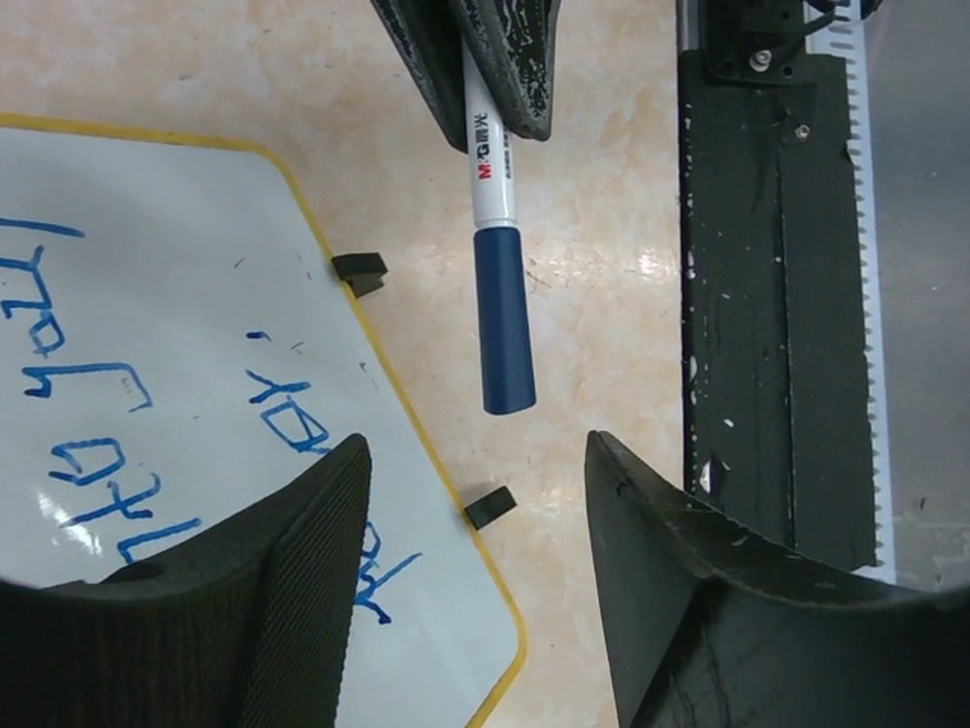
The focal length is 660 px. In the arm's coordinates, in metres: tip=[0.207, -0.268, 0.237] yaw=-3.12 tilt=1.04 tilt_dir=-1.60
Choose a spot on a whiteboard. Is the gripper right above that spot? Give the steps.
Whiteboard: at (99, 314)
Spot straight below the gripper: (443, 465)
Error right in the image ~ -0.128 m
Error up in the image ~ 0.050 m
Image right, in the arm's axes = (cos(yaw), sin(yaw)) = (cos(-3.12), sin(-3.12)) = (-1.000, -0.022)
Image up, in the arm's axes = (-sin(yaw), cos(yaw)) = (0.022, -1.000)
Move = error right * image right + error up * image up = -0.128 * (-1.000, -0.022) + 0.050 * (0.022, -1.000) = (0.129, -0.047) m
New position = tip + move = (0.207, -0.268) + (0.129, -0.047) = (0.336, -0.315) m
Distance to move = sqrt(0.129**2 + (-0.047)**2) = 0.137 m
Lined up (within 0.02 m)? 0.137 >= 0.02, so no
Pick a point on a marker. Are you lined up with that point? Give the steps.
Marker: at (500, 264)
Spot straight below the gripper: (443, 465)
Error right in the image ~ 0.004 m
Error up in the image ~ 0.041 m
Image right, in the arm's axes = (cos(yaw), sin(yaw)) = (cos(-3.12), sin(-3.12)) = (-1.000, -0.022)
Image up, in the arm's axes = (-sin(yaw), cos(yaw)) = (0.022, -1.000)
Move = error right * image right + error up * image up = 0.004 * (-1.000, -0.022) + 0.041 * (0.022, -1.000) = (-0.003, -0.041) m
New position = tip + move = (0.207, -0.268) + (-0.003, -0.041) = (0.204, -0.309) m
Distance to move = sqrt((-0.003)**2 + (-0.041)**2) = 0.041 m
Lined up (within 0.02 m)? 0.041 >= 0.02, so no
